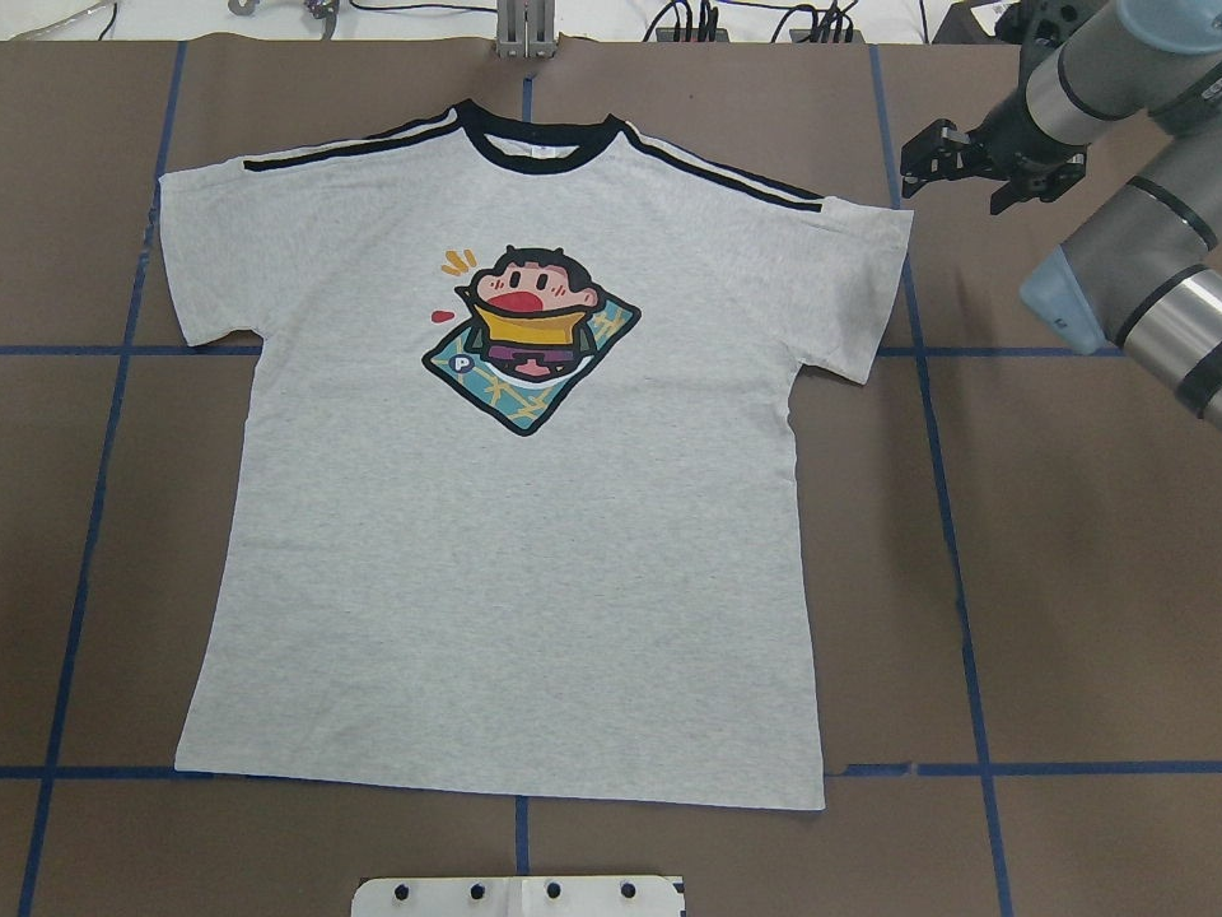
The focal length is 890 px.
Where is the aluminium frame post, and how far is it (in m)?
(526, 28), 0.992 m
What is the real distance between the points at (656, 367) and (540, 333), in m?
0.122
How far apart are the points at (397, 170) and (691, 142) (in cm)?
32.6
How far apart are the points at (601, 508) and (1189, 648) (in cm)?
54.2
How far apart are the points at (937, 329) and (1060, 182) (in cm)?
17.1
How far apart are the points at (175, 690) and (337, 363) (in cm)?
33.9
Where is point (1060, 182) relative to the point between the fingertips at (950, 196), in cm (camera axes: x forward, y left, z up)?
-7.7, -6.4, -1.0
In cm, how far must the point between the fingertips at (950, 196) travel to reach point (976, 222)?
10.8
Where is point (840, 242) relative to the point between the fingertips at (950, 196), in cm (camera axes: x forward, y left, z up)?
6.8, 8.5, -2.9
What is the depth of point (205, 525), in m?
0.828
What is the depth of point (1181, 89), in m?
0.597
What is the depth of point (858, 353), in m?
0.897
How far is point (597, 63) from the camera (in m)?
1.032
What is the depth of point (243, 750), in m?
0.757
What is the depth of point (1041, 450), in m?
0.864
